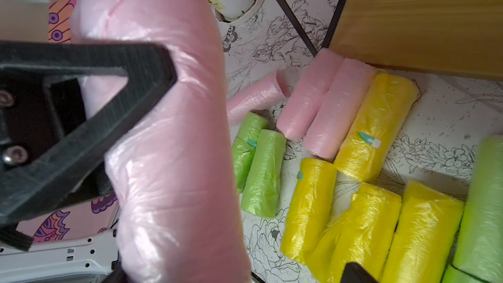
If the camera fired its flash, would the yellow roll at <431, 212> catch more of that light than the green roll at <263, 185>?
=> yes
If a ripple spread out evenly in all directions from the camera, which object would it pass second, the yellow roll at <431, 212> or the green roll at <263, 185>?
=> the green roll
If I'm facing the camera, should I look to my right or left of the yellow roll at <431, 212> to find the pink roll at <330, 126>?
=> right
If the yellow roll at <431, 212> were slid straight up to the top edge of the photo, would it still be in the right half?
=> yes
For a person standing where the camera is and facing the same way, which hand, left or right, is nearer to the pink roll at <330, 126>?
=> right
